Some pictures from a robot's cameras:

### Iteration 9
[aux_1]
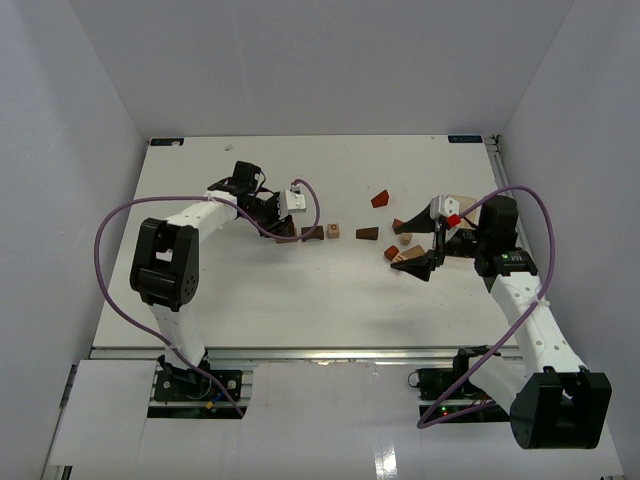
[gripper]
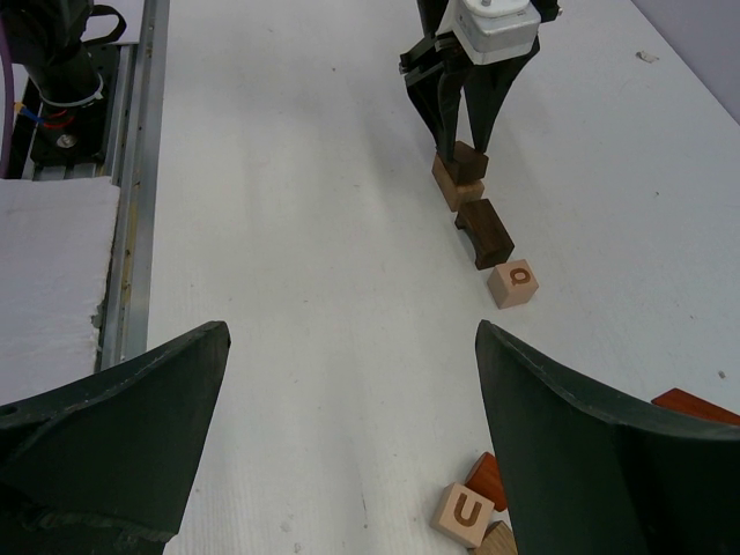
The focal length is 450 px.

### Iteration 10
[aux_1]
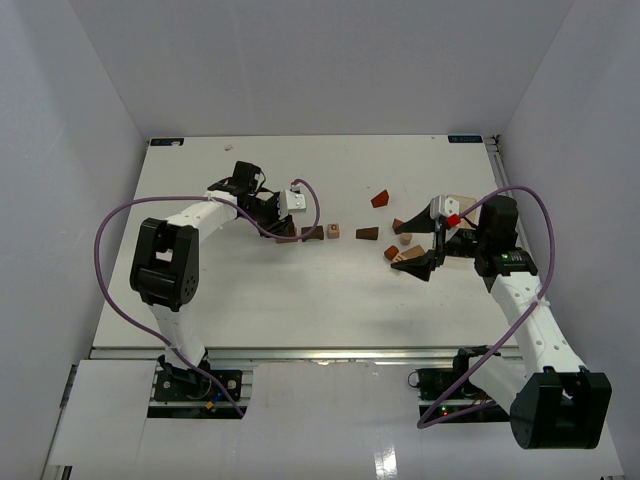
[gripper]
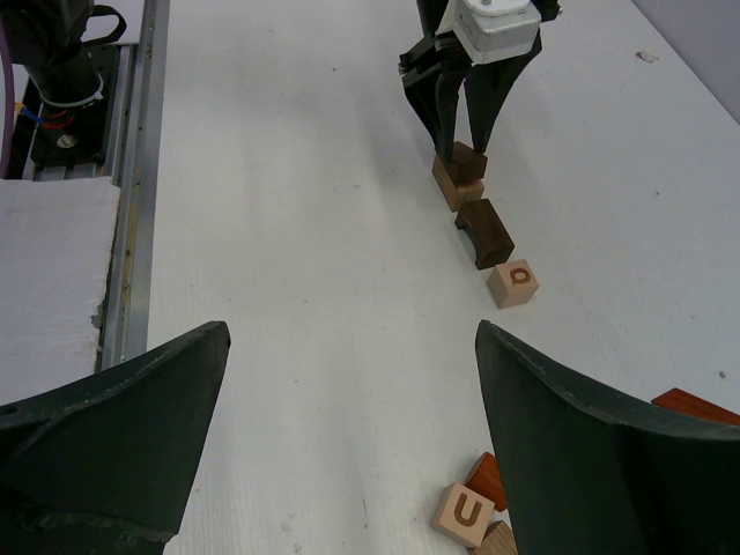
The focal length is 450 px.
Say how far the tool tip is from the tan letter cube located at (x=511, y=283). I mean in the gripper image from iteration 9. 27.3 centimetres.
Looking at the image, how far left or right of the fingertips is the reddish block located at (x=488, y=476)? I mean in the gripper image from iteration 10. Right: 8.7 centimetres.
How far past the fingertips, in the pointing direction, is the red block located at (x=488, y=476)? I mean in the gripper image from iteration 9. 1.2 centimetres.
